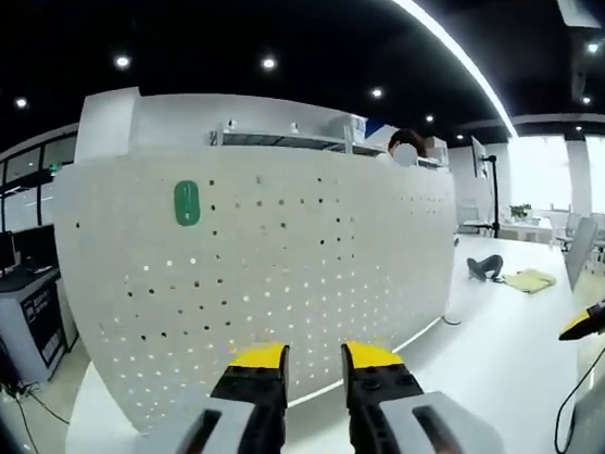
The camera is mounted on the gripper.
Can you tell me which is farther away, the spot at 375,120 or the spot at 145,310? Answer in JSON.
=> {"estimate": "spot at 375,120"}
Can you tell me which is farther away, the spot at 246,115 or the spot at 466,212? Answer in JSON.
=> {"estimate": "spot at 466,212"}
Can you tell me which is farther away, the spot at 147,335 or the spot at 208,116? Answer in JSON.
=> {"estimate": "spot at 208,116"}
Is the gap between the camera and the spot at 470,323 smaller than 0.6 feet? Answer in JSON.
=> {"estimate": false}
